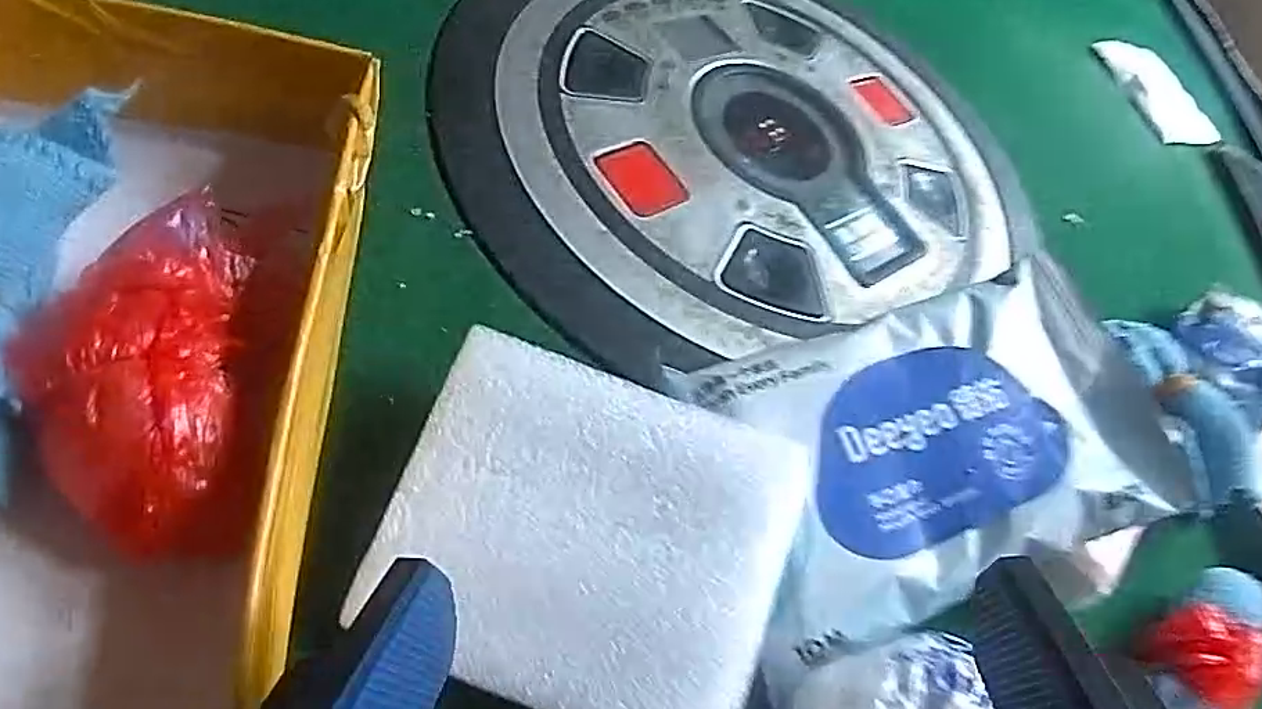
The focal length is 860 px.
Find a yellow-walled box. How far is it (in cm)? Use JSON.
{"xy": [310, 321], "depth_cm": 13.6}
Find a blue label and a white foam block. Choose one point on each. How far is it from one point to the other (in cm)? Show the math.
Blue label: pixel (932, 460), depth ≈ 19.2 cm
White foam block: pixel (603, 528), depth ≈ 16.0 cm
Offset in the image plane ≈ 7.2 cm
Depth offset = 19.2 − 16.0 = 3.2 cm
Distance = √(offset in the image plane² + depth offset²) = √(7.2² + 3.2²) = 7.9 cm
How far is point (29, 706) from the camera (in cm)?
11.0
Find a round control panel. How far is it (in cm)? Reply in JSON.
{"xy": [754, 141], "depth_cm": 27.4}
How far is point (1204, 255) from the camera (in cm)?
37.8
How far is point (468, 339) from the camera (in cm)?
17.0
